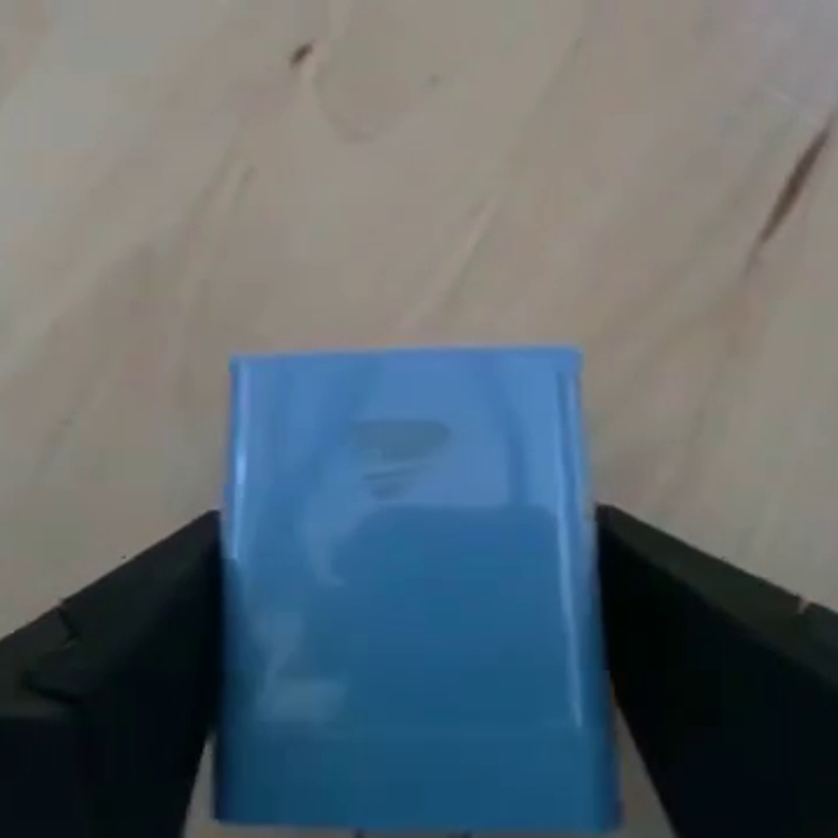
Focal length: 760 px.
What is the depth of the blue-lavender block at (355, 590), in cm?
8.5
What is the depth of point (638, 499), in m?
0.112
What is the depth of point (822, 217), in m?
0.120
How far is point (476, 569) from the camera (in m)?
0.083
